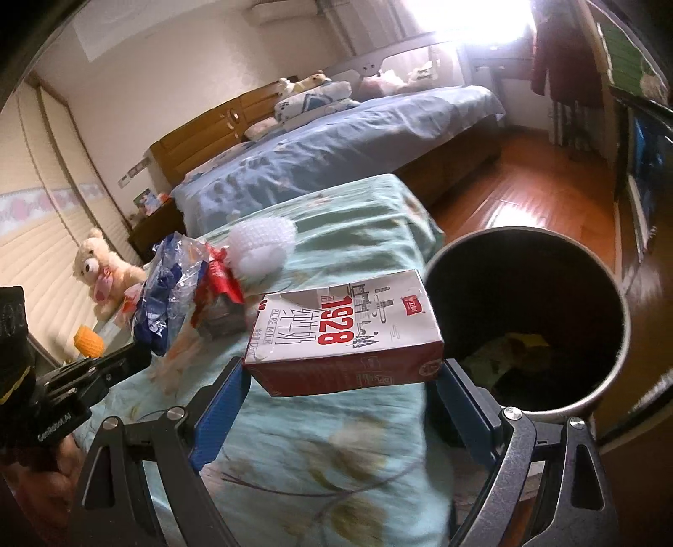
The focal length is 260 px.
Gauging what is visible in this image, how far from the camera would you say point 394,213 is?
0.934 ft

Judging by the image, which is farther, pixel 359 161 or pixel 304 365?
pixel 359 161

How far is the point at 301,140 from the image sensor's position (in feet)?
2.163

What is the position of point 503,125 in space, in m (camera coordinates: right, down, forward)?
(1.404, -1.423, 1.584)

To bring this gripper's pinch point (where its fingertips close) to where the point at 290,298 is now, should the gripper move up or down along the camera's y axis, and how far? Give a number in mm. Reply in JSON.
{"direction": "up", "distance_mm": 32}

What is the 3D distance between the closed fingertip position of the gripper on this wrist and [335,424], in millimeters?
47

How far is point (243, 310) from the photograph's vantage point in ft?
0.766

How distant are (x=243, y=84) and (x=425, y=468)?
293.6cm

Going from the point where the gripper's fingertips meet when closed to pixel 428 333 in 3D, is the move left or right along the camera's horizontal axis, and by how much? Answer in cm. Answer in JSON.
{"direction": "right", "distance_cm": 3.3}

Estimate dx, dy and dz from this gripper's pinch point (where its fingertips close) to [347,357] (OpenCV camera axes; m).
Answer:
(0.001, -0.010, -0.030)

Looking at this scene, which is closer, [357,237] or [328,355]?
[328,355]

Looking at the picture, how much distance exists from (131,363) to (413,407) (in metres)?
0.175

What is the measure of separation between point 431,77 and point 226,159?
5.516ft

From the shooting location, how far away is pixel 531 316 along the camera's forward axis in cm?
24.9

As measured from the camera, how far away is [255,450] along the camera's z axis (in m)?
0.143

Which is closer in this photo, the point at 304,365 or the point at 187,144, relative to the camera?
the point at 304,365

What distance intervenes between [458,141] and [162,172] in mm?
2319

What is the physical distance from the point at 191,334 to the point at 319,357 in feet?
0.771

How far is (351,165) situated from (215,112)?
207.6 centimetres

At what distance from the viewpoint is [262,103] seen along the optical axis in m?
2.012

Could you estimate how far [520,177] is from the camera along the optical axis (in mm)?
1104

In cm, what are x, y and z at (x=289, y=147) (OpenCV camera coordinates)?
(-14.6, -39.9, 64.4)

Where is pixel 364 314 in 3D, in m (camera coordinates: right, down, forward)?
(0.010, 0.011, 0.113)

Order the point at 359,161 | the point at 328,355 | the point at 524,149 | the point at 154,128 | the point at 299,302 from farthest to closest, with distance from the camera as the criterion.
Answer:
1. the point at 154,128
2. the point at 524,149
3. the point at 359,161
4. the point at 299,302
5. the point at 328,355

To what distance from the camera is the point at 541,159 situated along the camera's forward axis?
1180 millimetres

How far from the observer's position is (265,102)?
202.2 cm

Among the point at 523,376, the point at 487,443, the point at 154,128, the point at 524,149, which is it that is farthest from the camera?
the point at 154,128
